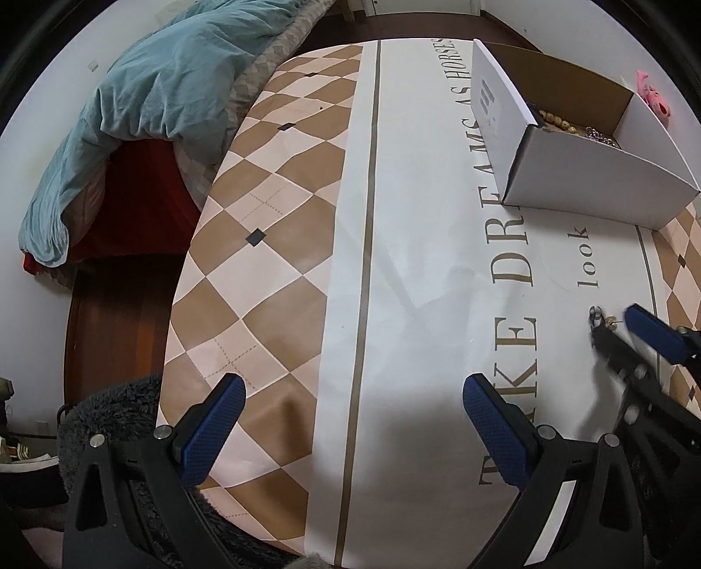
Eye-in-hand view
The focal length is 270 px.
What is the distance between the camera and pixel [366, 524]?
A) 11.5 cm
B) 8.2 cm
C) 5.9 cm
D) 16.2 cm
A) 11.5 cm
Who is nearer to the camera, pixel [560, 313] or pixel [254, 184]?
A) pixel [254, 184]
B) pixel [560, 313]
B) pixel [560, 313]
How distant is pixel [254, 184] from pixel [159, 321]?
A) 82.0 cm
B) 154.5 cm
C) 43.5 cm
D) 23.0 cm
A) 82.0 cm
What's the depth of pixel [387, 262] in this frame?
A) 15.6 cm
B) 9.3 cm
A) 15.6 cm
